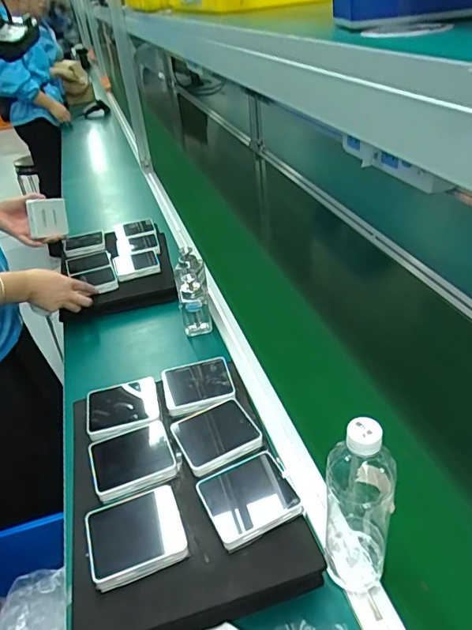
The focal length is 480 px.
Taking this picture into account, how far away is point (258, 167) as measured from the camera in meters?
2.078

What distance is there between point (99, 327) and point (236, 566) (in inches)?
24.57

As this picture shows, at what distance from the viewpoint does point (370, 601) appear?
1.701ft

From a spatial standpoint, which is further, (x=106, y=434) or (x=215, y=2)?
(x=215, y=2)

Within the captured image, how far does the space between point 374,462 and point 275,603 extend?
0.205 meters

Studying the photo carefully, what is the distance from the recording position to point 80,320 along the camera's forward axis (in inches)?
39.36

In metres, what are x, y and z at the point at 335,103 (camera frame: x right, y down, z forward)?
(0.141, -0.300, 0.685)

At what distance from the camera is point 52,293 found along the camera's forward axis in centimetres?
92.5

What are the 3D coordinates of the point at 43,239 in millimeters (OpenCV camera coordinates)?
(-438, -172, 1099)

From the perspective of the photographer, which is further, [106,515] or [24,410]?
[24,410]

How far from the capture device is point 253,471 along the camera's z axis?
0.578 meters

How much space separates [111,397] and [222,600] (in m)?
0.331

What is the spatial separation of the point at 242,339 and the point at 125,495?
60.2cm

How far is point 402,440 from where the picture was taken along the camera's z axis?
27.30 inches

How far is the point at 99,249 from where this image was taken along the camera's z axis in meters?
1.229

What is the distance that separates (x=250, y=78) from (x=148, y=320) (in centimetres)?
54.5

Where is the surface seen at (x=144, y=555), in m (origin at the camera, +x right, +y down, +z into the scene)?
(-0.093, 0.245, 0.492)

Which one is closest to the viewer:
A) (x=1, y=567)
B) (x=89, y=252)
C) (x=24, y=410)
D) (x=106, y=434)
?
(x=106, y=434)

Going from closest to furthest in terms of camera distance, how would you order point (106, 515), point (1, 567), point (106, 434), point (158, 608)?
point (158, 608) → point (106, 515) → point (106, 434) → point (1, 567)

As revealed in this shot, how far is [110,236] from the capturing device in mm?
1247

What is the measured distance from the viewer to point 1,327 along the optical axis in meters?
0.966

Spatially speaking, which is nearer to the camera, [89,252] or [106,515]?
[106,515]

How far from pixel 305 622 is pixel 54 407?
1.113 meters
